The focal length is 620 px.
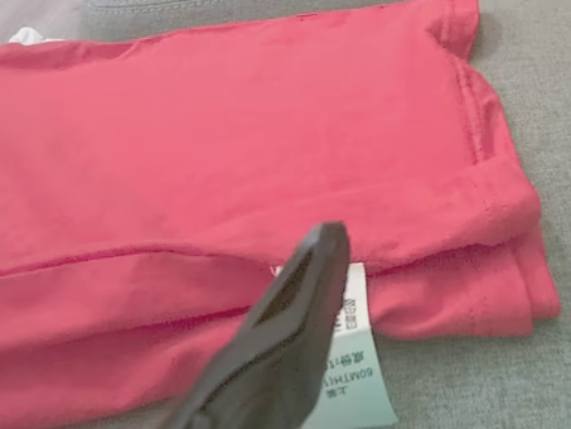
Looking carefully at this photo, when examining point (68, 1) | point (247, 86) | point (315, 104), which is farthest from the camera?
point (68, 1)

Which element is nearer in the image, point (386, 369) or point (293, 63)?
point (386, 369)

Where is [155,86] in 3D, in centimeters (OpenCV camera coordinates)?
(-6.3, -6.5, 33.9)

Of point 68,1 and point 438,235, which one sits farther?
point 68,1

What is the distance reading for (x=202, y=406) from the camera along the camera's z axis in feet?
0.26

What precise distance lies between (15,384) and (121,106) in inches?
6.29

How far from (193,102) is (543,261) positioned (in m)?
0.20

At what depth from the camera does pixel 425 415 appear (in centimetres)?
17.1

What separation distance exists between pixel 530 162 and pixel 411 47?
89 mm

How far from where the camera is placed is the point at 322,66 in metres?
0.31

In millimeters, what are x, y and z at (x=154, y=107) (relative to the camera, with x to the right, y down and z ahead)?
(-60, -51, 321)

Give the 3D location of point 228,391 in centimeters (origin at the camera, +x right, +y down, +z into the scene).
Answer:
(-0.6, 2.1, 8.0)

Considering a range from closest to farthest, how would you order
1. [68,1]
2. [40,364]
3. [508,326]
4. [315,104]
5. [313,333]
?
[313,333], [508,326], [40,364], [315,104], [68,1]

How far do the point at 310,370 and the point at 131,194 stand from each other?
0.19 meters

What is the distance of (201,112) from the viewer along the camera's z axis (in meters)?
0.31

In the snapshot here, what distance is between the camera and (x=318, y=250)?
10.2 cm

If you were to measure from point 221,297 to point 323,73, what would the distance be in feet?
0.48

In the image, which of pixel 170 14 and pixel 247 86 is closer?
pixel 247 86

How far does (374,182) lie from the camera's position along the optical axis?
0.23 m

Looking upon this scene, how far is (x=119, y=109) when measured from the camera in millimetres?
326

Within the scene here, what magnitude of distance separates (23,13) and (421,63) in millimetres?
1409

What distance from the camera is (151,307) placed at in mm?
196

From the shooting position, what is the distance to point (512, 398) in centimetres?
16.6
